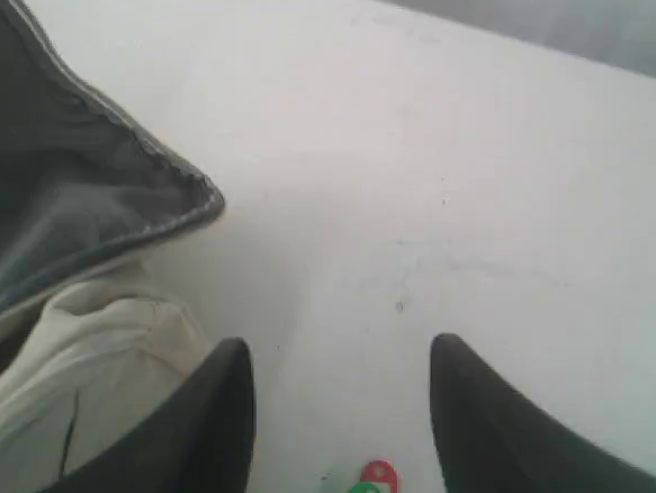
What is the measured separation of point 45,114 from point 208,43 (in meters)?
0.18

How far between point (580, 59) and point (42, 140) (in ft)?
1.57

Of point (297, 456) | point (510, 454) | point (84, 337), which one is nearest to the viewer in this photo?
point (510, 454)

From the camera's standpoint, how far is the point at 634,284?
16.19 inches

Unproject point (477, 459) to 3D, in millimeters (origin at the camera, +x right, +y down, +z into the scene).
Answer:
(19, 28, 73)

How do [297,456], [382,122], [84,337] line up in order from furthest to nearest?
1. [382,122]
2. [297,456]
3. [84,337]

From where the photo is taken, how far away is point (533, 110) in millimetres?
495

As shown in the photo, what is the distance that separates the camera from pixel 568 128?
485 millimetres

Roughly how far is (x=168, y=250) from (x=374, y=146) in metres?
0.19

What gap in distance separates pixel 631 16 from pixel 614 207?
22.2 cm

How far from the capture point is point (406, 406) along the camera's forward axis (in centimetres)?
36.4

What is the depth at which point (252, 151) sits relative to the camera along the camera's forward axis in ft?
1.53

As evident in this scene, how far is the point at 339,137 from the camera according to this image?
1.560ft

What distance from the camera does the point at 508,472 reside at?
0.07m

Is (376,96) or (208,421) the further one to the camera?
(376,96)

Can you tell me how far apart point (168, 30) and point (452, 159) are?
300 millimetres

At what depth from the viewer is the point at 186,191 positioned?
38.1cm

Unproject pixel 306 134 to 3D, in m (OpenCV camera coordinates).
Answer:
(-0.018, -0.097, 0.476)

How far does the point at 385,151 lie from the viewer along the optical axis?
1.538 ft

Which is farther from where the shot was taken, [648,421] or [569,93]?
[569,93]

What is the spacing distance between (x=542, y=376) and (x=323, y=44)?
0.35 meters

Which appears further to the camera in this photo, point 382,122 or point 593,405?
point 382,122

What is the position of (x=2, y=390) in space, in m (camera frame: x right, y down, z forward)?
(-0.107, 0.047, 0.186)
